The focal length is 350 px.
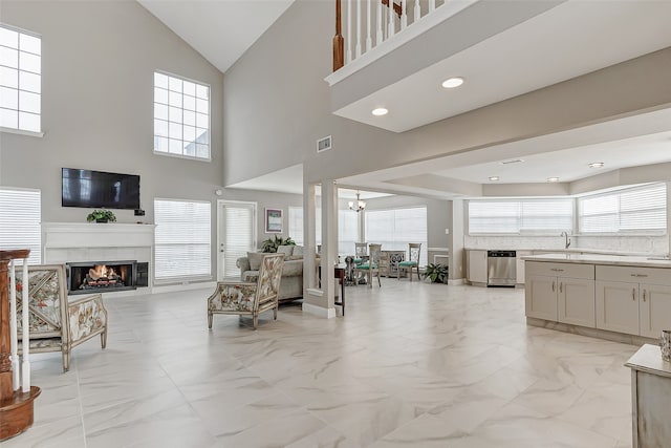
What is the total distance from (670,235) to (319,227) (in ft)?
26.2

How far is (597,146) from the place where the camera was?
463 centimetres

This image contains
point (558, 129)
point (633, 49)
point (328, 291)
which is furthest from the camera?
point (328, 291)

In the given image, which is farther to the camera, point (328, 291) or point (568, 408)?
point (328, 291)

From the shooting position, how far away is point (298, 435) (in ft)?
7.03

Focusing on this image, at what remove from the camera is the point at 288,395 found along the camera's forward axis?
2.69 metres

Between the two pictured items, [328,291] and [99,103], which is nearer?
[328,291]

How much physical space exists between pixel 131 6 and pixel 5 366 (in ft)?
25.8

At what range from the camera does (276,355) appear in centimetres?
359

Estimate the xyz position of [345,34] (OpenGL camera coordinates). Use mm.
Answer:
(144, 2739, -5055)

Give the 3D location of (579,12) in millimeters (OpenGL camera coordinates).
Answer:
(1334, 1159, -1916)

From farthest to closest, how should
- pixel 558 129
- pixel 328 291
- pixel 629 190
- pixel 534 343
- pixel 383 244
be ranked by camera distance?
pixel 383 244, pixel 629 190, pixel 328 291, pixel 534 343, pixel 558 129

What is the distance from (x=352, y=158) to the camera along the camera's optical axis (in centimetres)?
482

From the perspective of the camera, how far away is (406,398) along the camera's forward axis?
2.63 meters

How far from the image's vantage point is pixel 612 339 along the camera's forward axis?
402 centimetres

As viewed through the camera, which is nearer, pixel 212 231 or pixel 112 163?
pixel 112 163

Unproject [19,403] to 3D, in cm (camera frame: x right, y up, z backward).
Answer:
(-199, -113, -221)

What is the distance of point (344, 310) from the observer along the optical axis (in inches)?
220

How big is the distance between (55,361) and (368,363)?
313 centimetres

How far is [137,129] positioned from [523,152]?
7.42 meters

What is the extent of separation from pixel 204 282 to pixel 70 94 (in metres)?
4.66

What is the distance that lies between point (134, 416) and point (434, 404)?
210 cm

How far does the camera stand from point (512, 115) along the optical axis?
3.08 m
